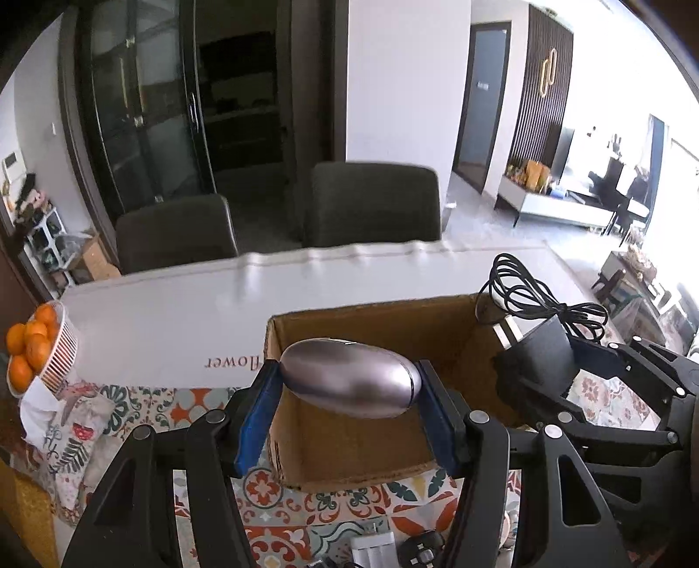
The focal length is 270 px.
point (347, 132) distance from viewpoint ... 1092mm
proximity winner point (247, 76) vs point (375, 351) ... point (375, 351)
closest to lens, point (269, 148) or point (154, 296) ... point (154, 296)
